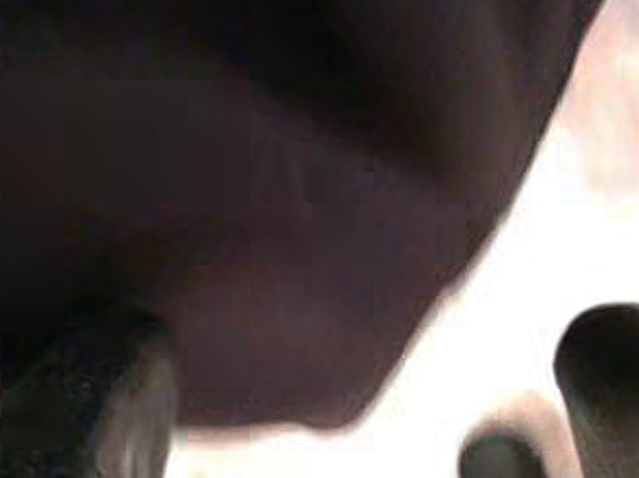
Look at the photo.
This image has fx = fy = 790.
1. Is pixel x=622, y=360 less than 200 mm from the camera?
Yes.
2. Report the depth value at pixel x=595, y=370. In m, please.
0.091 m from the camera.
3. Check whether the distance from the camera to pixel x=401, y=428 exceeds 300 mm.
Yes.
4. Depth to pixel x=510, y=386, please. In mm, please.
Pixel x=510, y=386 sits about 598 mm away.
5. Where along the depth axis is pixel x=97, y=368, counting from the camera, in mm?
I'd estimate 78 mm.
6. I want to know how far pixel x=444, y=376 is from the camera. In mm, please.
Its depth is about 609 mm.
